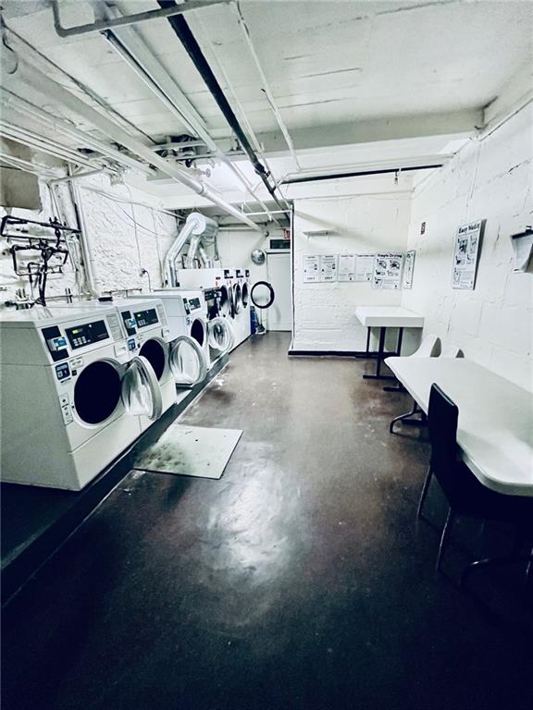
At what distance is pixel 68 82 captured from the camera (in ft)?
6.29

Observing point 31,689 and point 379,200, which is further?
point 379,200

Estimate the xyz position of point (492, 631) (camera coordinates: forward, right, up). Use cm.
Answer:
(117, 94, -115)

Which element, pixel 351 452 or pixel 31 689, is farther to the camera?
pixel 351 452

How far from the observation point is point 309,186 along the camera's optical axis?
4.41 meters

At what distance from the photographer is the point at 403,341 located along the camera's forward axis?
445 centimetres

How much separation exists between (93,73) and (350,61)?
5.41 ft

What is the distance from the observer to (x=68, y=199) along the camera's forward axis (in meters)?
3.10

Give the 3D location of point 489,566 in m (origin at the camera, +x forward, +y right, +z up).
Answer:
(1.33, 1.05, -1.00)

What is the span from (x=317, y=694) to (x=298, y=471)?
1208 millimetres

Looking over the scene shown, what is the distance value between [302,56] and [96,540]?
3.14 metres

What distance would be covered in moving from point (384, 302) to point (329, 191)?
1.95 metres

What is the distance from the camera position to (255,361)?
4.87m

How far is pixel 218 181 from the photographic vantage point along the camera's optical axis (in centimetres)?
403

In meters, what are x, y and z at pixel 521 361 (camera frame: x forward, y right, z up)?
(1.83, 1.66, -0.05)

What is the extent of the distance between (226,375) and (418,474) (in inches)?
111

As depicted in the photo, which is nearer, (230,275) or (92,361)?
(92,361)

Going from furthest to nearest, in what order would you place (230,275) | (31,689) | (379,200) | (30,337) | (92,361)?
(230,275), (379,200), (92,361), (30,337), (31,689)

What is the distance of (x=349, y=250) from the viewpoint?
4.55m

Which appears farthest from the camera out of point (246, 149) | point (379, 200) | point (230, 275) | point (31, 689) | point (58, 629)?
point (230, 275)

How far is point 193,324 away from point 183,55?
2.29 metres

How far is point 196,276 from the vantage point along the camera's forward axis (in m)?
4.69

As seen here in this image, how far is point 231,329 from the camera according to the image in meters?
4.26
